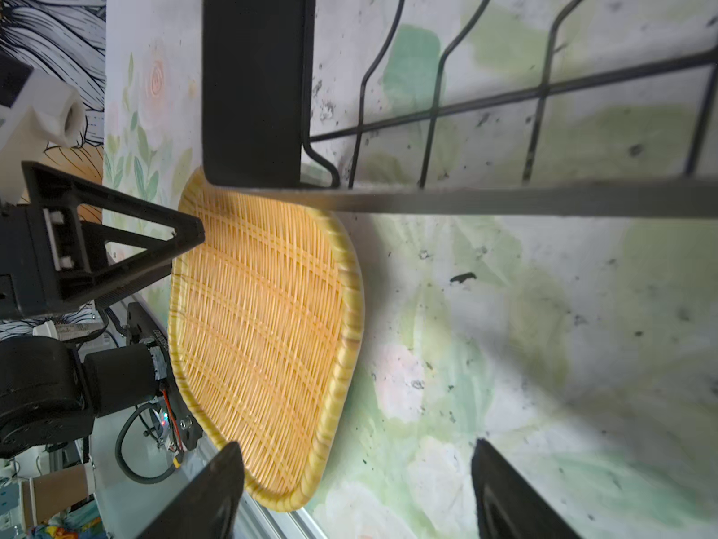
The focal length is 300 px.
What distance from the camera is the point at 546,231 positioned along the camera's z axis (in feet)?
0.380

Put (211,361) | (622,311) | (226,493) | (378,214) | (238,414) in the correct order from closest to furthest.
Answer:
(226,493) → (622,311) → (378,214) → (238,414) → (211,361)

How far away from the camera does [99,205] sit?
159 millimetres

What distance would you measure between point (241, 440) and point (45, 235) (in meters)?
0.167

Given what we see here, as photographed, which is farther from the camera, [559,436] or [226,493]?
[559,436]

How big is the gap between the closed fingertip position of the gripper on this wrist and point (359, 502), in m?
0.117

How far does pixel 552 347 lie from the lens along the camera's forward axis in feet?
0.381

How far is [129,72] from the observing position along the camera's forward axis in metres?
0.363

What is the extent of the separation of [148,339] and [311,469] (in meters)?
0.284

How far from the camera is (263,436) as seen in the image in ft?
0.674

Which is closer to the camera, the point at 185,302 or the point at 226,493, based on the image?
the point at 226,493

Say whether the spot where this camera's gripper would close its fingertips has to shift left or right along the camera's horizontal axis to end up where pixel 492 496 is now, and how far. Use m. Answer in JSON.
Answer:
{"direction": "right", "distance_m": 0.036}

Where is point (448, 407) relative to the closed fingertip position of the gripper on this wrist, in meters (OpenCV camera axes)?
(0.045, 0.007, 0.051)

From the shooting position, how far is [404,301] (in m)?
0.154

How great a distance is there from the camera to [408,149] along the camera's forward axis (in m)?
0.148

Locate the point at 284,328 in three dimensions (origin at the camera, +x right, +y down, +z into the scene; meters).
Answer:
(-0.049, 0.037, 0.195)

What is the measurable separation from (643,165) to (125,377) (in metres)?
0.392

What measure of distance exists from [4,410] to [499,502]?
0.329 metres

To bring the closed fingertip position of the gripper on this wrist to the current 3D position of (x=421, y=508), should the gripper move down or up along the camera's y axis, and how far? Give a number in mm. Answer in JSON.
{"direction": "down", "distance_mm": 62}

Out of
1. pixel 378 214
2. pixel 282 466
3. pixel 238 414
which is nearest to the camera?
pixel 378 214

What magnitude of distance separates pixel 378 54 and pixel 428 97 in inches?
1.52

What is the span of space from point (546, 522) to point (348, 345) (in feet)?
0.290

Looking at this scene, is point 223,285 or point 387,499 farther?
point 223,285

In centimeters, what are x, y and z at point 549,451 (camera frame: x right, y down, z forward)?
(7.6, 6.8, 11.7)

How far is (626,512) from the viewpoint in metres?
0.104

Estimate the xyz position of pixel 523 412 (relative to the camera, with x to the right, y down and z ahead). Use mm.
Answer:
(68, 56, 123)

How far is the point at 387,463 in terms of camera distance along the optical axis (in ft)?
0.539
